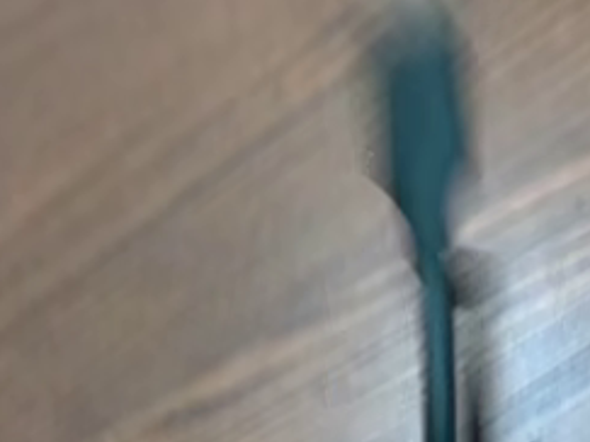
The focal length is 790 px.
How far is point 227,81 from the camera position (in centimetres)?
37.8

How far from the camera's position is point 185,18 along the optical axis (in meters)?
0.40

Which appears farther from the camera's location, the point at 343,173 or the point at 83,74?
the point at 83,74

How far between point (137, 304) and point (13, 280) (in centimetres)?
5.7

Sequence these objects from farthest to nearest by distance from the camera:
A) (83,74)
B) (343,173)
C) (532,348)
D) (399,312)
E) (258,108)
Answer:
(83,74), (258,108), (343,173), (399,312), (532,348)

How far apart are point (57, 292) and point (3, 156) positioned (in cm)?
7.5

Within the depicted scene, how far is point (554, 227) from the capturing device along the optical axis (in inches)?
12.24

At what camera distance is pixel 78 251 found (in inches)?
14.32

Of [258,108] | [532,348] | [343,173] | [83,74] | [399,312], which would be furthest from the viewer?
[83,74]

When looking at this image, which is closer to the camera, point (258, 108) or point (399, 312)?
point (399, 312)

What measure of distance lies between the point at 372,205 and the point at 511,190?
0.193 feet

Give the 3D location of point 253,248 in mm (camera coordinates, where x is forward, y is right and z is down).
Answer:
(343, -15, 12)

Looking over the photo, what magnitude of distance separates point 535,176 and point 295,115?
0.11 meters

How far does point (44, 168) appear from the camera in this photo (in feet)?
1.26

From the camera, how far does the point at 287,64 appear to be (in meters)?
0.37

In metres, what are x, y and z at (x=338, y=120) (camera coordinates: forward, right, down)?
(0.356, 0.020, -0.045)

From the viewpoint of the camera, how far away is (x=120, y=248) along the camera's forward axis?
359 mm

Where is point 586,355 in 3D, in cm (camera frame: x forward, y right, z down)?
(28.8, 11.1, 5.2)

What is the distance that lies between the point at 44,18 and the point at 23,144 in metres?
0.07

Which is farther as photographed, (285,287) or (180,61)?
(180,61)

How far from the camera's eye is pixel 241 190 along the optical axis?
35.5cm

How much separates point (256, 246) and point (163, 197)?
49 mm

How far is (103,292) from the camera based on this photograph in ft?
1.16
